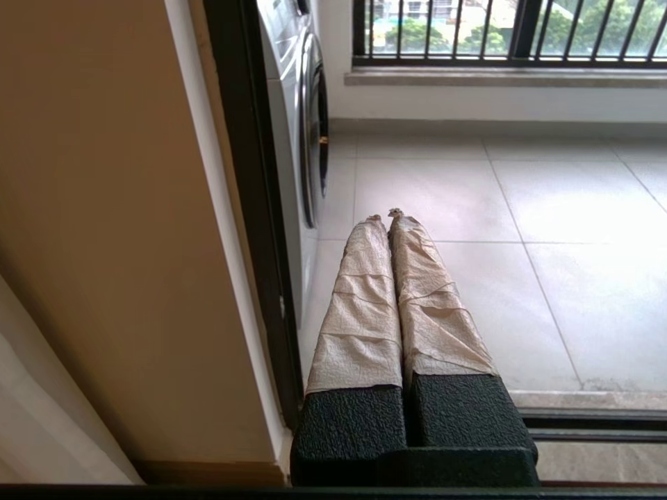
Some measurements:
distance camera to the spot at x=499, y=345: 123 centimetres.
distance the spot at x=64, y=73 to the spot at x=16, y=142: 11 centimetres.
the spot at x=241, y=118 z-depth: 54 centimetres.
